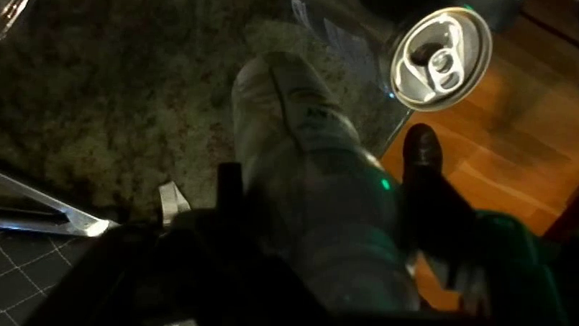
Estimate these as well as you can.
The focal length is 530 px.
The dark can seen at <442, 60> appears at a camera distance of 27.5 centimeters.
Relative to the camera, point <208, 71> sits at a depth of 39.7 centimeters.
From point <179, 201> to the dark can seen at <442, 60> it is 24.9 centimeters.
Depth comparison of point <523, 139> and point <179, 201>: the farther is point <523, 139>.
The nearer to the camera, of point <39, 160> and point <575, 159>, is point <39, 160>.
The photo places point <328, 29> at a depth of 33.2 centimeters.
